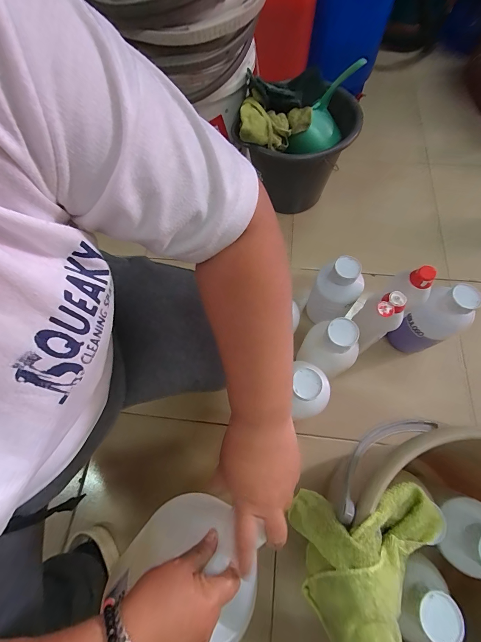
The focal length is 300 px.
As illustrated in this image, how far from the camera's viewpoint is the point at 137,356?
38.2 centimetres

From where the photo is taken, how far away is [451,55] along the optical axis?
1023 mm

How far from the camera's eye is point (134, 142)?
0.15m

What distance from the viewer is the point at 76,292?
16.8 cm

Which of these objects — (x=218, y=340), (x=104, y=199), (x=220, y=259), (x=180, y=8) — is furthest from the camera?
(x=180, y=8)

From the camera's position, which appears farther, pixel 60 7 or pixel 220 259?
pixel 220 259

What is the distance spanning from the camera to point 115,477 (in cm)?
65.7

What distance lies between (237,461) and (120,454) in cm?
49.8

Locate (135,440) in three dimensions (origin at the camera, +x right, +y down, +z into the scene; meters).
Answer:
(-0.230, 0.254, 0.673)

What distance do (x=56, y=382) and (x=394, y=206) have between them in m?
1.01

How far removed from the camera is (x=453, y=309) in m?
0.53

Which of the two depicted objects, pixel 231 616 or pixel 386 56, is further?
pixel 386 56

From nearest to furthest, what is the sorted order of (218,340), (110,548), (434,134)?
(218,340) → (110,548) → (434,134)

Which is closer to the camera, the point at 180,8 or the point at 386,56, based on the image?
the point at 180,8

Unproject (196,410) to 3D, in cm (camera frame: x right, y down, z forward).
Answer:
(-9.8, 19.0, 67.5)

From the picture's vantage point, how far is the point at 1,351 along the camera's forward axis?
0.476 ft

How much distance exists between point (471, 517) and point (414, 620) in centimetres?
15.0

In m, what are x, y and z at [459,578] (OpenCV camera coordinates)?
(0.329, 0.381, 0.482)

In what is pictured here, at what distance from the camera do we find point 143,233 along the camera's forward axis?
0.19 meters

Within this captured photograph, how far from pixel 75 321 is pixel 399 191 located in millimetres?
1018

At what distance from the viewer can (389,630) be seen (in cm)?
29.5

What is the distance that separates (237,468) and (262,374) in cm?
8.9

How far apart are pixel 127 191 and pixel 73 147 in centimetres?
3.3
